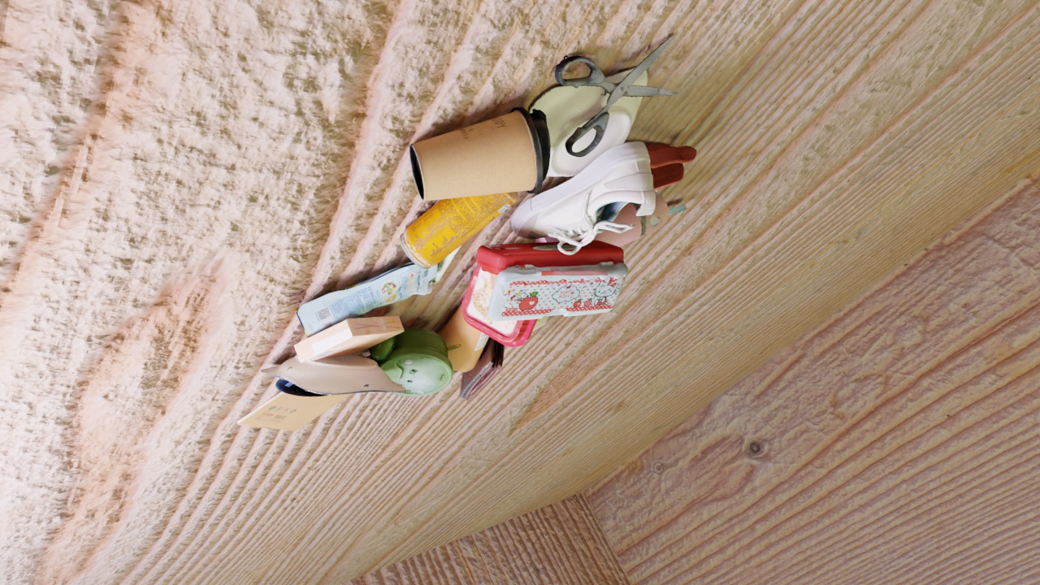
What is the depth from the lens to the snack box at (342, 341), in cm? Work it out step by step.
Opposite edges: (295, 350), (401, 322)
True span across the line of sight ≈ 14.8 cm
Span in the image = √((401 − 295)² + (350 − 322)²) = 110 px
Focal length ≈ 750 px
Depth = focal length × true span ÷ span in the image = 750 × 14.8 ÷ 110 = 100.9 cm
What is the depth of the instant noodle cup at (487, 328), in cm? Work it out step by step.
Opposite edges: (464, 291), (531, 332)
True span across the line of sight ≈ 11.5 cm
Span in the image = √((531 − 464)² + (332 − 291)²) = 79 px
Depth = focal length × true span ÷ span in the image = 750 × 11.5 ÷ 79 = 109.2 cm
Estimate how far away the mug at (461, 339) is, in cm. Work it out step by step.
Opposite edges: (446, 324), (477, 362)
True span across the line of sight ≈ 7.8 cm
Span in the image = √((477 − 446)² + (362 − 324)²) = 49 px
Depth = focal length × true span ÷ span in the image = 750 × 7.8 ÷ 49 = 119.4 cm
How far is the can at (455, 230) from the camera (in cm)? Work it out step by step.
Opposite edges: (419, 266), (514, 193)
True span across the line of sight ≈ 14.2 cm
Span in the image = √((514 − 419)² + (266 − 193)²) = 120 px
Depth = focal length × true span ÷ span in the image = 750 × 14.2 ÷ 120 = 88.8 cm
